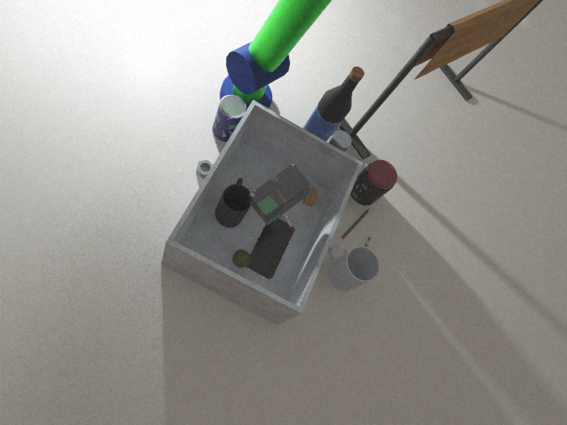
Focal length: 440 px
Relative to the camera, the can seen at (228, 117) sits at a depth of 105.8 centimeters.
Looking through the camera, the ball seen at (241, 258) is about 101.2 centimeters away.
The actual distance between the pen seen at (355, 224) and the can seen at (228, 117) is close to 43.3 centimeters.
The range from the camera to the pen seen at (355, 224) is 118.3 centimeters.
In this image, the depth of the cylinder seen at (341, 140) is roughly 124.1 centimeters.
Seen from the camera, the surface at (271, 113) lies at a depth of 103.3 centimeters.
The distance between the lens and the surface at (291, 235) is 111.1 centimeters.
